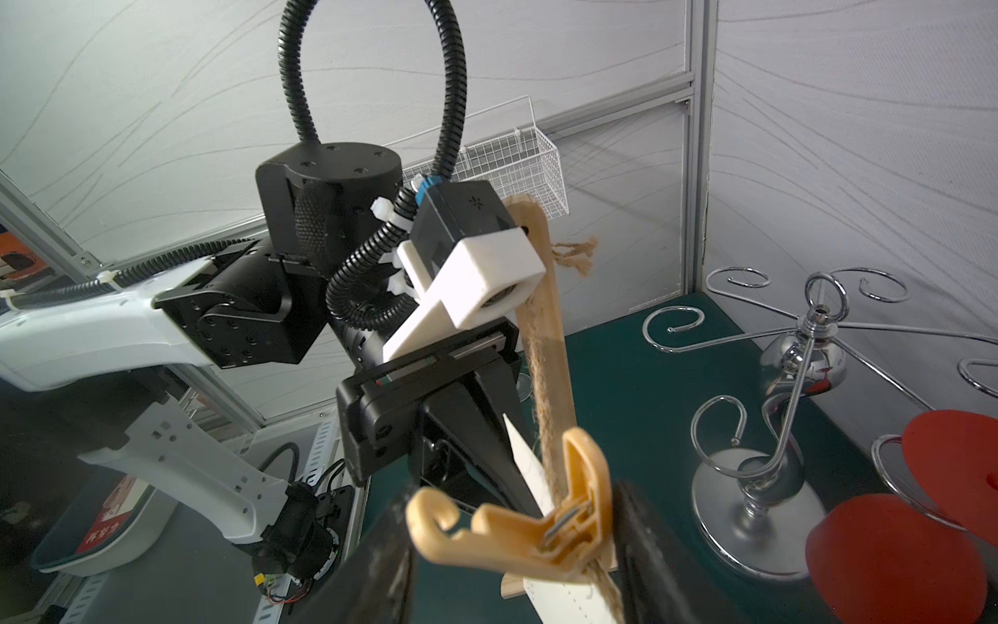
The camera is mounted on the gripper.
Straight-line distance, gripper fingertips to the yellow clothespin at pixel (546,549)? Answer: 0.5 in
